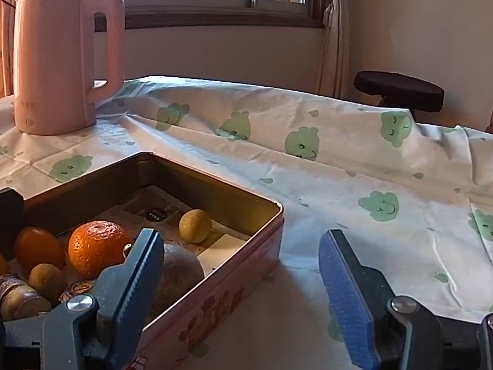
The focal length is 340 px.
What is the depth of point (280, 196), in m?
0.325
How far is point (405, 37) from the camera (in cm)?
217.9
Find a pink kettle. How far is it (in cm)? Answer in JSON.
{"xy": [56, 90], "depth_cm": 43.2}
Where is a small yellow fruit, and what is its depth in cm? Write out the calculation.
Pixel: (196, 221)
Endpoints: (195, 209), (195, 243)
Apparent size = 243 - 209 = 34 px
True size ≈ 2.6 cm
Distance from the camera = focal length * true size / apparent size = 340 * 2.6 / 34 = 26.0 cm
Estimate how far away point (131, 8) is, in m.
1.260
